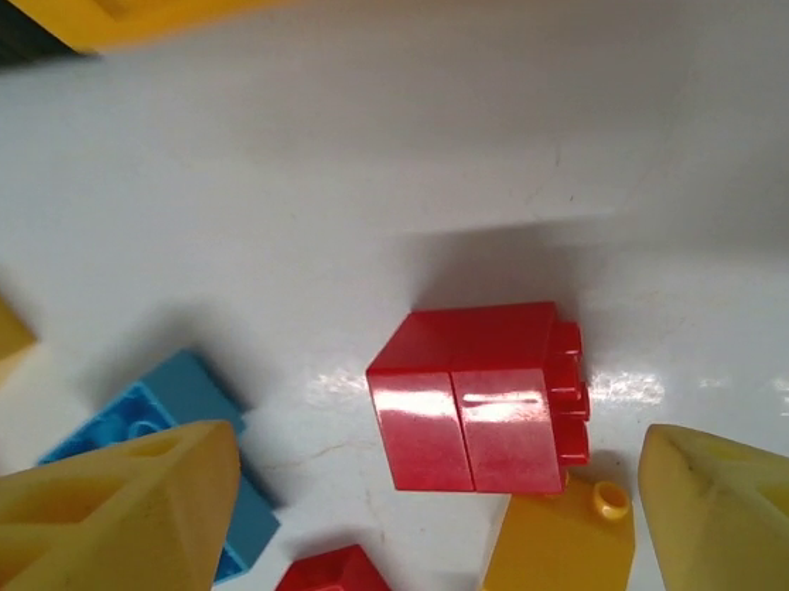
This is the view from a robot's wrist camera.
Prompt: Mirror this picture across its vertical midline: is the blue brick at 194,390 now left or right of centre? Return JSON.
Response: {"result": "right"}

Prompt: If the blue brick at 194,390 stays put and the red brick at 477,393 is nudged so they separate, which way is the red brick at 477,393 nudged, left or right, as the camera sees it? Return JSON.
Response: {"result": "right"}

